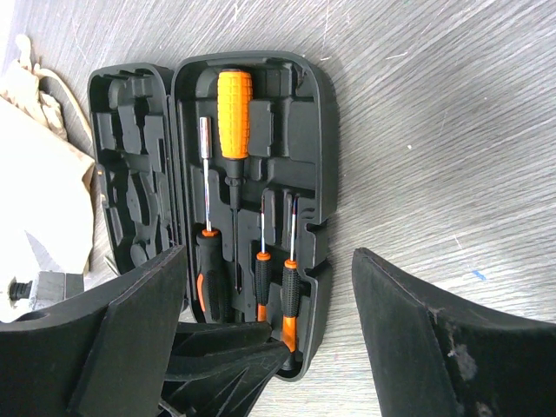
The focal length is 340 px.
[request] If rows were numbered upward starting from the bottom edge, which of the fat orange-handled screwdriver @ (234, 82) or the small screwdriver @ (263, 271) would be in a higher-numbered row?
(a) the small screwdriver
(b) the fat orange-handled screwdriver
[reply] b
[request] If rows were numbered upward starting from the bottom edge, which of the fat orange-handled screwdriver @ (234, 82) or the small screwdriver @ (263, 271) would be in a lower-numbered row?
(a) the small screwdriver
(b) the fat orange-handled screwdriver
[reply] a
